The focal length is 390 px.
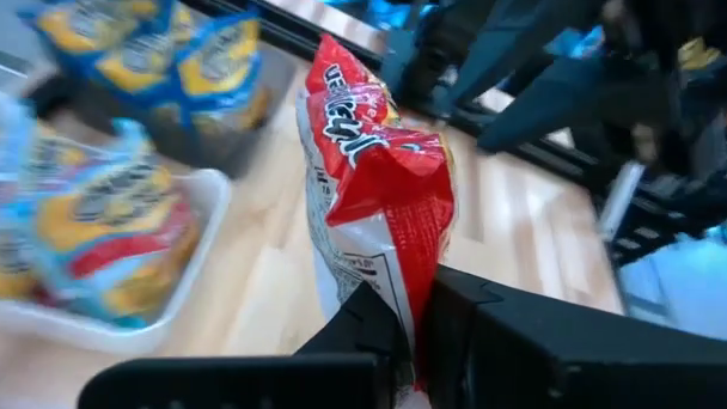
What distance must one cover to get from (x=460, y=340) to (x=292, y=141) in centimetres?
44.1

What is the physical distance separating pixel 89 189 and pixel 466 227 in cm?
41.9

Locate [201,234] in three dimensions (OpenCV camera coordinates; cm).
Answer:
(-13.1, 2.5, 31.3)

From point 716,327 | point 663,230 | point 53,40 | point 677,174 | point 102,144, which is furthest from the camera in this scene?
point 716,327

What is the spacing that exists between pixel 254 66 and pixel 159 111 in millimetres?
107

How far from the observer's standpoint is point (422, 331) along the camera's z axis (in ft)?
0.27

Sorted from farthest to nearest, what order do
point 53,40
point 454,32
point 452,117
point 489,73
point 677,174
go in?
point 452,117 → point 454,32 → point 53,40 → point 677,174 → point 489,73

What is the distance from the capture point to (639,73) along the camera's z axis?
0.551 ft

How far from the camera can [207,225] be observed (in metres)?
0.31

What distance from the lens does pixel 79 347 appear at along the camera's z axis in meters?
0.27

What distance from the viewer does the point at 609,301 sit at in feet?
1.80

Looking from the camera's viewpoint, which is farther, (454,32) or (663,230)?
(663,230)

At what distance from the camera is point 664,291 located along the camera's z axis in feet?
7.59

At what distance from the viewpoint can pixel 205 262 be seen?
0.35 meters

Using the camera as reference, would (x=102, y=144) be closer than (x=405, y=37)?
Yes

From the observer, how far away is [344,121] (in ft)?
0.32

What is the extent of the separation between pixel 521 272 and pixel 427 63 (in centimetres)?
32.7

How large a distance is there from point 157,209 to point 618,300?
612 mm

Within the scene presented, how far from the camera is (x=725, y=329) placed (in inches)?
91.15

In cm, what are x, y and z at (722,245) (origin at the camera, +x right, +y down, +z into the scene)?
(277.5, 31.9, 293.8)

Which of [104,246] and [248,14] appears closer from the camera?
[104,246]

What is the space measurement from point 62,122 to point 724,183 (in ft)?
3.31

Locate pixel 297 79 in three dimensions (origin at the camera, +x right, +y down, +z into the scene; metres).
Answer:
(-0.095, -0.178, 0.556)
